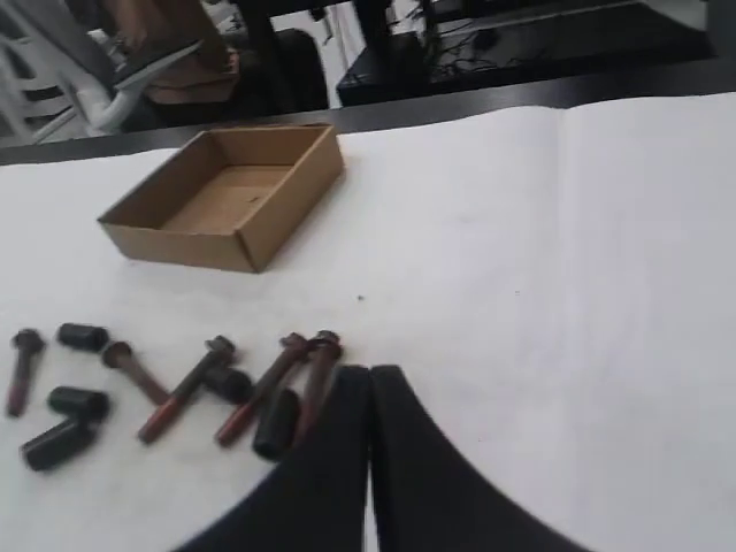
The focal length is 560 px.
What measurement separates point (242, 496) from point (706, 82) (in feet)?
1.501

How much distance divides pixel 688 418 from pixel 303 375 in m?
0.187

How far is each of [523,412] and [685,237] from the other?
151 millimetres

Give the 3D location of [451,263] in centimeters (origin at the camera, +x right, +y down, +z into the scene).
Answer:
(5.2, 0.8, 35.6)

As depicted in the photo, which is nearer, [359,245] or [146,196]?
[359,245]

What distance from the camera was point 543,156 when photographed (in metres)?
0.425

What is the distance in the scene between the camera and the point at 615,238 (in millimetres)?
338

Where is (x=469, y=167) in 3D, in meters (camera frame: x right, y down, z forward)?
(0.079, -0.066, 0.439)

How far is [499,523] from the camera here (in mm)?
65

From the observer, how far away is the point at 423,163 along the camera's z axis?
46.0 cm

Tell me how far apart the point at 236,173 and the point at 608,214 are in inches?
13.14

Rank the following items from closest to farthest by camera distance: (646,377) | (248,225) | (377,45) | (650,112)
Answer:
(646,377)
(248,225)
(650,112)
(377,45)

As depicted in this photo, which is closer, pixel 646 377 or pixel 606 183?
pixel 646 377

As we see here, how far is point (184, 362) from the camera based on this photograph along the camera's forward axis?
0.344m

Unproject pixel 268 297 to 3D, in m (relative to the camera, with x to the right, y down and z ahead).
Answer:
(-0.067, 0.031, 0.373)

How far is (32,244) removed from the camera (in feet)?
1.684

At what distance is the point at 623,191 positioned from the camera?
37.1 cm

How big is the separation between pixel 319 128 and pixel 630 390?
1.108ft

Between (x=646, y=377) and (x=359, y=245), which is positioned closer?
(x=646, y=377)

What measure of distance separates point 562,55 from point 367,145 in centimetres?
170.3

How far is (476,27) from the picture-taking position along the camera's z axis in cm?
236.7

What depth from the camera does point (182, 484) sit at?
0.909ft

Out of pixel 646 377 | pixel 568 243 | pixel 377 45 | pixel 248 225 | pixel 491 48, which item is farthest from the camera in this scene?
pixel 491 48
